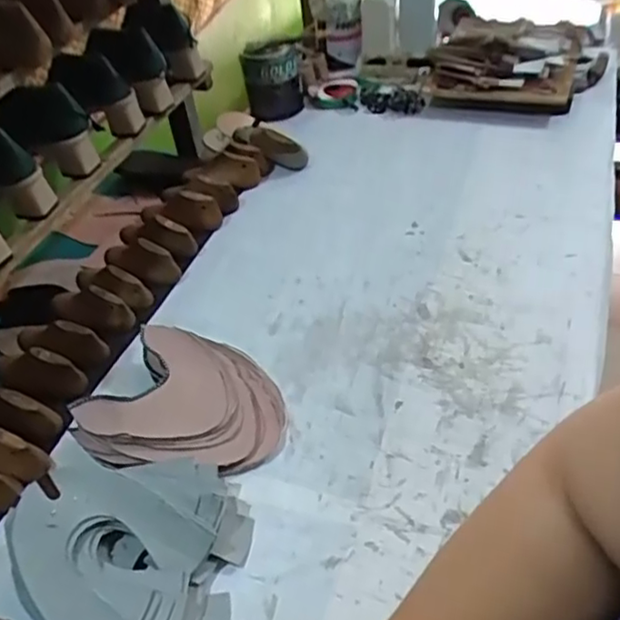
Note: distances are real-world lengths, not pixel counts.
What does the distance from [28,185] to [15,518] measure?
477mm

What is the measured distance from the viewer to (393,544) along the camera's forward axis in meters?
0.629

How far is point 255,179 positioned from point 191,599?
72.4cm

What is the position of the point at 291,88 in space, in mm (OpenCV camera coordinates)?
(-36, -422, 1242)

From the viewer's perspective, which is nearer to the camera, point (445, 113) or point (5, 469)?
point (5, 469)

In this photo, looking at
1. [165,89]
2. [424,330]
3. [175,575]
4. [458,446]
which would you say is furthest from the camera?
[165,89]

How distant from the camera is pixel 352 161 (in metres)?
1.108

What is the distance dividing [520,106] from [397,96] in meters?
0.236

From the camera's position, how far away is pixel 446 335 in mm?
818

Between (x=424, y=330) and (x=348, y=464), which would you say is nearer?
(x=348, y=464)

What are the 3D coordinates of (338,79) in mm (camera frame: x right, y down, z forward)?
(58, -465, 1314)

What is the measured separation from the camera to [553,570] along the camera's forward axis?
0.374m

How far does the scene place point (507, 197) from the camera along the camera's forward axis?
98.6 centimetres

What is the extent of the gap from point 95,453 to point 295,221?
0.480 metres

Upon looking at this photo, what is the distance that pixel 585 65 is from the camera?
124.7 centimetres

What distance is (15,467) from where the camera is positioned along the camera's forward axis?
70.8cm

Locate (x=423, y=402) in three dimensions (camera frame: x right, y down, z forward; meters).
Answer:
(0.130, 0.106, 0.751)

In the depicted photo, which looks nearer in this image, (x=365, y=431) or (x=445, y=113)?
(x=365, y=431)

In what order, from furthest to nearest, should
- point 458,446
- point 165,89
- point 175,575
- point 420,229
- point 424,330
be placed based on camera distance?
point 165,89 → point 420,229 → point 424,330 → point 458,446 → point 175,575

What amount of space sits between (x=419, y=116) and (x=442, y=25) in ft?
1.516

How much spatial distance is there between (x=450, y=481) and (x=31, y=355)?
511 mm

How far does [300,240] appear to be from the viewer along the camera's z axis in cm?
98.7

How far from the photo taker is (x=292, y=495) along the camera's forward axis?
26.58 inches
